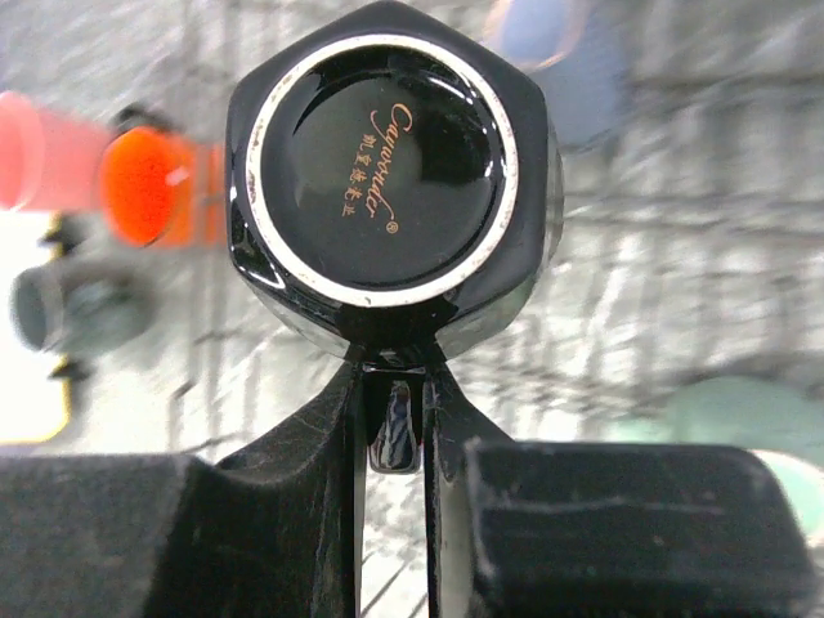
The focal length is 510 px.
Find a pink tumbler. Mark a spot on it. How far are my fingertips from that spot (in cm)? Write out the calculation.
Where the fingertips would meet: pixel (411, 362), depth ≈ 14.9 cm
Pink tumbler: pixel (49, 151), depth ≈ 36.6 cm
Ahead = object depth - fingertip depth = 36.6 - 14.9 = 21.7 cm
Right of the fingertips ≈ -26.9 cm
Down from the fingertips ≈ -13.0 cm
Distance = √(ahead² + right² + down²) = √(21.7² + (-26.9)² + (-13.0)²) = 36.9 cm
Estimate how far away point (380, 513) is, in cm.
40.2
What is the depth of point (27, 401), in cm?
55.0
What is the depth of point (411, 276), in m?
0.096
